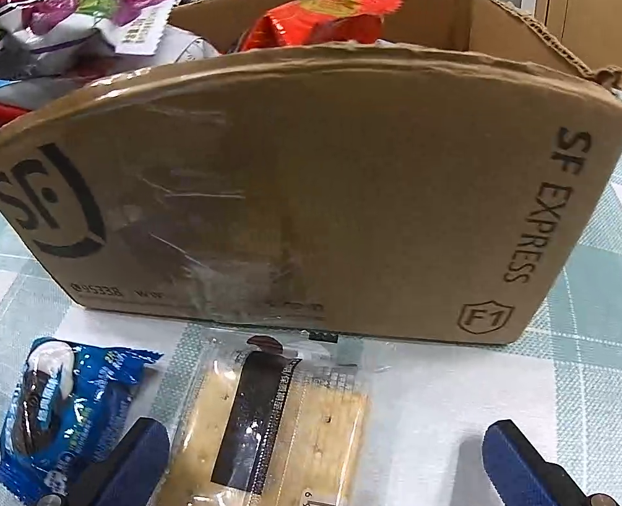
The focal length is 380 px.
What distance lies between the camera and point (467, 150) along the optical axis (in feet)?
0.228

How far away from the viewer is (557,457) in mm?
94

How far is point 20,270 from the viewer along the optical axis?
20.1cm

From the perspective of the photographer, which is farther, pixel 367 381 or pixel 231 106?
pixel 367 381

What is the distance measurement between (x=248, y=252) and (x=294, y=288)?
19 mm

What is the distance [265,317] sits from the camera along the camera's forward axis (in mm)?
133

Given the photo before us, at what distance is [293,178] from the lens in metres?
0.084

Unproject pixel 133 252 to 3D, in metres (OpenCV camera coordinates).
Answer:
(-0.058, -0.002, 0.115)

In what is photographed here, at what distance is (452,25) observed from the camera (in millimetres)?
172

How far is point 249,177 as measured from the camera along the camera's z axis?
0.086 m

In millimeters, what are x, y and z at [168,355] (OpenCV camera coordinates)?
(-59, 40, 143)

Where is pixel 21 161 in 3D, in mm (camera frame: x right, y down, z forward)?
(-87, -32, 88)

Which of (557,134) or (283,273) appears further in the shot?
(283,273)

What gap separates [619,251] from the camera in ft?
0.508

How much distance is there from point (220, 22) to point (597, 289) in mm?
246

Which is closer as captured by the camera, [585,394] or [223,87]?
[223,87]

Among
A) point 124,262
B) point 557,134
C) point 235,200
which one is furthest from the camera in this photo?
point 124,262

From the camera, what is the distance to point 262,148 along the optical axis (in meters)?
0.079

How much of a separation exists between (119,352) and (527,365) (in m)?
0.157

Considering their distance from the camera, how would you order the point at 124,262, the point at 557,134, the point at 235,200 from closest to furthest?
the point at 557,134, the point at 235,200, the point at 124,262

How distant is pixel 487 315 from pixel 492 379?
0.088 ft

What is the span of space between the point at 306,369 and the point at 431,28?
187mm

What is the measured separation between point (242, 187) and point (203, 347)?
80mm
